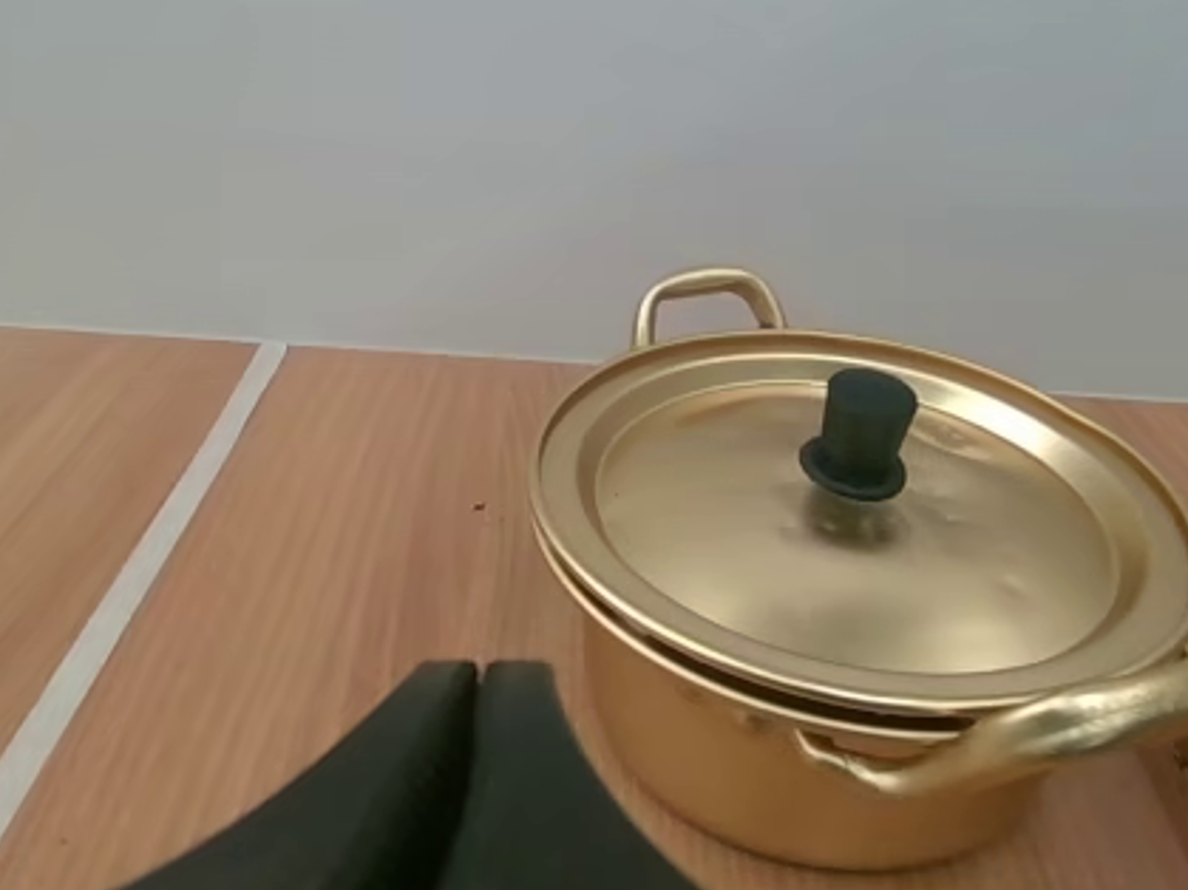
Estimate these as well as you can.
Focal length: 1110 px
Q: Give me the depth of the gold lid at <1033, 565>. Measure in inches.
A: 10.3 in or so.
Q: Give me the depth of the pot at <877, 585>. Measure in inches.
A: 9.9 in or so.
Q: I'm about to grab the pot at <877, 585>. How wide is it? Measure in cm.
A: It measures about 15.6 cm.
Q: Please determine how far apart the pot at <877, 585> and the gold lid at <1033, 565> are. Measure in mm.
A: I'd say 42 mm.
